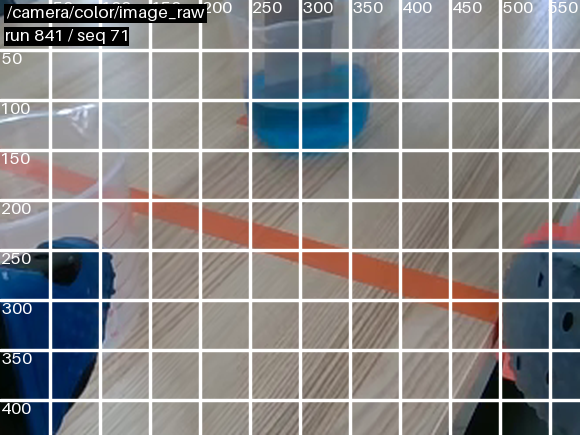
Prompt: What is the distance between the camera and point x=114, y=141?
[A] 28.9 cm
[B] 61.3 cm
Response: A

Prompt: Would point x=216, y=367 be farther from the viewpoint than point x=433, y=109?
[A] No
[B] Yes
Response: A

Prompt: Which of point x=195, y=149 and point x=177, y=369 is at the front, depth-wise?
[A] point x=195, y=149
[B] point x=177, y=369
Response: B

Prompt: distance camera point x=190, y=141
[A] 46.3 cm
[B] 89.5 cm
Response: A

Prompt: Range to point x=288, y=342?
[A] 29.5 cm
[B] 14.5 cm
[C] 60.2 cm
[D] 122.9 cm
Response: A

